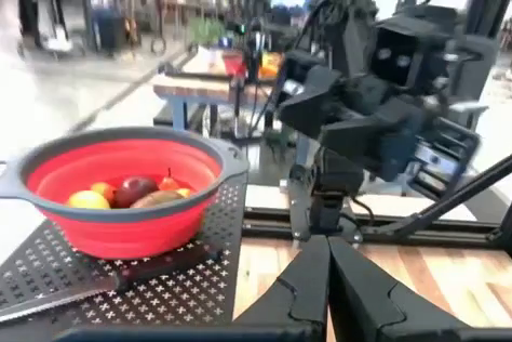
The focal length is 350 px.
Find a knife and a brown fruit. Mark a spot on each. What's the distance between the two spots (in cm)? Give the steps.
Knife: at (160, 265), depth: about 33.0 cm
Brown fruit: at (138, 185), depth: about 38.3 cm
Gap in the image plane: about 8.9 cm
Depth gap = 38.3 - 33.0 = 5.3 cm
Distance = sqrt(gap in the image plane^2 + depth gap^2) = sqrt(8.9^2 + 5.3^2) = 10.4 cm
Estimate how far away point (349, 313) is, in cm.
7.8
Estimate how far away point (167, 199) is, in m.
0.354
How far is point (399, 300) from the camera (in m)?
0.067
